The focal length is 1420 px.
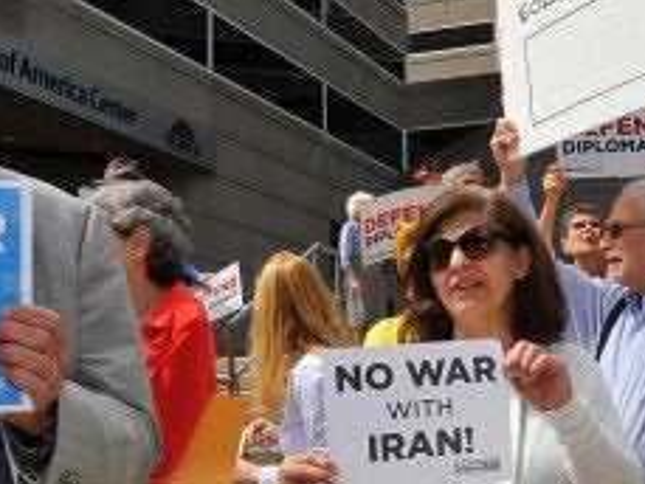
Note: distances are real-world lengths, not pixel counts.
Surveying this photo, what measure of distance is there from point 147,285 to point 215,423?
722mm

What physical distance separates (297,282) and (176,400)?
112 cm

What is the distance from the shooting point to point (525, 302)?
12.2 feet

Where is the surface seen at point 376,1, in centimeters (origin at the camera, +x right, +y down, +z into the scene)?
(174, -777, 4596)

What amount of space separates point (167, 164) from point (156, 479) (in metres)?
29.3

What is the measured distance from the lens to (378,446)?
3.27 meters

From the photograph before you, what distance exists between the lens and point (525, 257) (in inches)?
146

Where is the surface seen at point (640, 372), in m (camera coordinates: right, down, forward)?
(1.14, 0.47, 4.99)

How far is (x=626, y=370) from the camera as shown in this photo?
16.6ft

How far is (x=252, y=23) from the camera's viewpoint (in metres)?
36.4

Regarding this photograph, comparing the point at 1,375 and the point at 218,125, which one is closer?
the point at 1,375

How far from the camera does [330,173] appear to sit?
41061 millimetres

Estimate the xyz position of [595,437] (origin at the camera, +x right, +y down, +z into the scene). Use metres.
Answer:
(0.64, 0.46, 3.30)

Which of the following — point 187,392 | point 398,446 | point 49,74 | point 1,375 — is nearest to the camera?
point 1,375

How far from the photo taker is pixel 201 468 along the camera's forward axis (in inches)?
159

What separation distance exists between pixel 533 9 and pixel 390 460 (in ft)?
5.61

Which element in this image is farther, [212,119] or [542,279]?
[212,119]

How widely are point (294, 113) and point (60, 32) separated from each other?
1121cm

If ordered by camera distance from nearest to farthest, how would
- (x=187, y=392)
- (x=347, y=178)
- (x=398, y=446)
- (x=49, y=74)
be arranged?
(x=398, y=446), (x=187, y=392), (x=49, y=74), (x=347, y=178)

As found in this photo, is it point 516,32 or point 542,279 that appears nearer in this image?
point 542,279

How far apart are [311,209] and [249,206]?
3.74 metres

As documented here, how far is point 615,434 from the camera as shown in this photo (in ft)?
11.4

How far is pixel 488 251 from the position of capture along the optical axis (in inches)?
144
